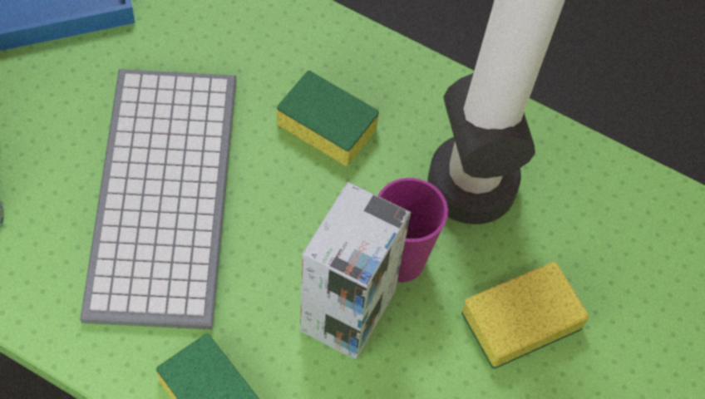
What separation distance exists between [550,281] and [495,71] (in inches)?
9.79

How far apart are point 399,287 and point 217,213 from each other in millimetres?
203

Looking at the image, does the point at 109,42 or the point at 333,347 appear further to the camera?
the point at 109,42

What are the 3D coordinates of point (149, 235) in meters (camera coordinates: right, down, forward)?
(-0.207, 0.037, 1.225)

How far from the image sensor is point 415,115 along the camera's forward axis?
133.4 cm

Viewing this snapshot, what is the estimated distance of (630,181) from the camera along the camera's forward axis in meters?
1.306

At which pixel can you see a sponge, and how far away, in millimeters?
(327, 117), 1284 millimeters

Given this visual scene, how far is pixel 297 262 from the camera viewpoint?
48.74 inches

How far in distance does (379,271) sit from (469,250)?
0.212m

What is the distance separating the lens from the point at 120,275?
1.202 metres

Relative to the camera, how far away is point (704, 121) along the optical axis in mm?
2200

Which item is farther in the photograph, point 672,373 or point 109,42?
point 109,42

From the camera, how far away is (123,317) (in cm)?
118.3

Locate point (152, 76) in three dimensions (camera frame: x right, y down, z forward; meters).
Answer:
(-0.220, -0.136, 1.321)

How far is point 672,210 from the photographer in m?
1.291

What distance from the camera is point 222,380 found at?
1.138m

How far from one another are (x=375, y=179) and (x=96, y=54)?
0.349 metres

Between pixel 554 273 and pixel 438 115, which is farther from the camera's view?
pixel 438 115
